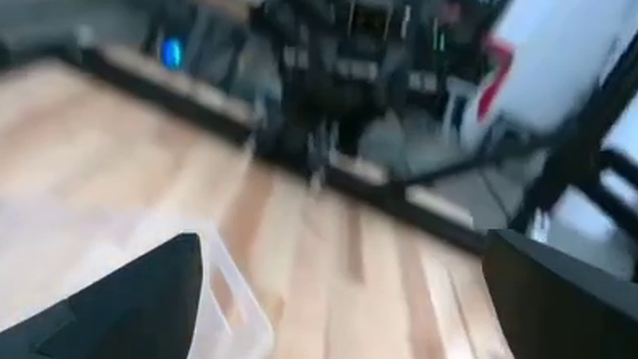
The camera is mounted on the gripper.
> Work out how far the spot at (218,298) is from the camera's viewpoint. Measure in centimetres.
about 44.1 cm
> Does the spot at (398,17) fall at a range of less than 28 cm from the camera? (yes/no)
no
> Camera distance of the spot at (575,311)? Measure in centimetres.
about 7.8 cm
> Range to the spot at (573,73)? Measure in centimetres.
about 382.4 cm
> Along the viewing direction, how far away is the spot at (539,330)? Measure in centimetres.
about 8.8 cm
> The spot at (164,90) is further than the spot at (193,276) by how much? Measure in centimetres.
about 64.3 cm
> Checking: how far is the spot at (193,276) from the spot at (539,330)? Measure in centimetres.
about 6.0 cm
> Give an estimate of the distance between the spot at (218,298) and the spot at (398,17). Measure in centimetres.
about 36.3 cm
